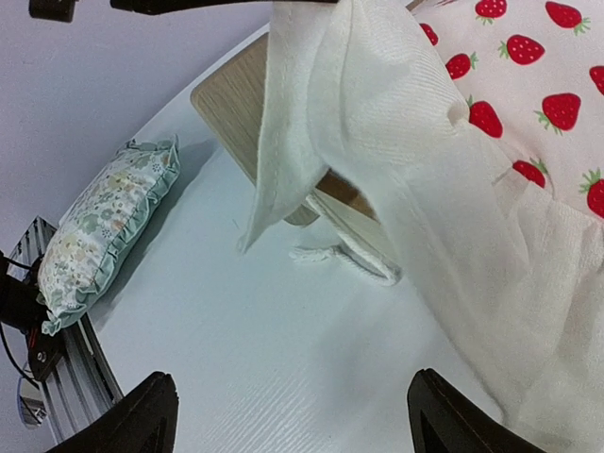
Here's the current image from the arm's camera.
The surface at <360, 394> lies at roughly 20cm from the camera.
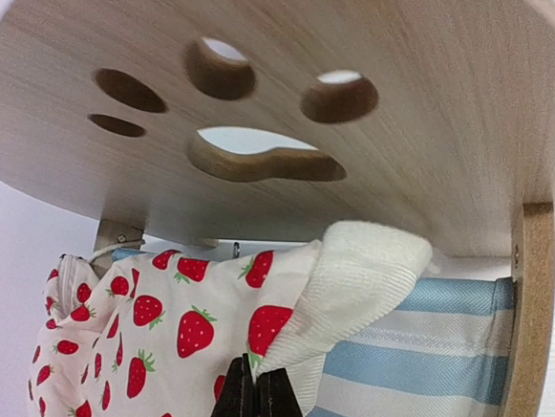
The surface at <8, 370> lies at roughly 33cm from the camera.
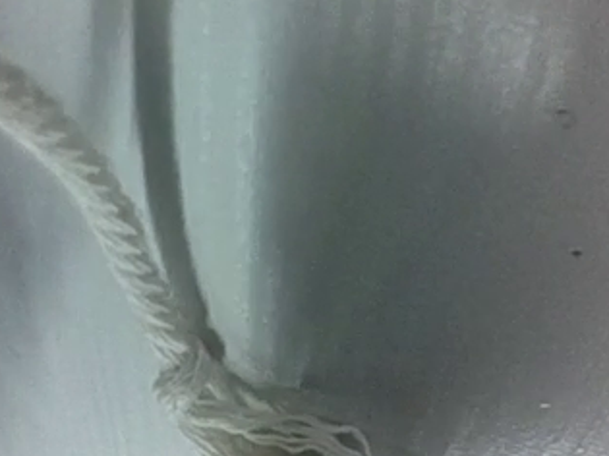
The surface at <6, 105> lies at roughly 8cm from the camera.
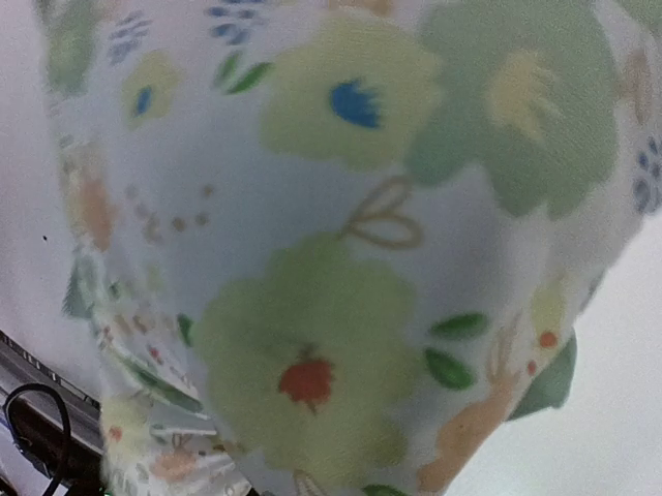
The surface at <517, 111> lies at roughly 10cm from the camera.
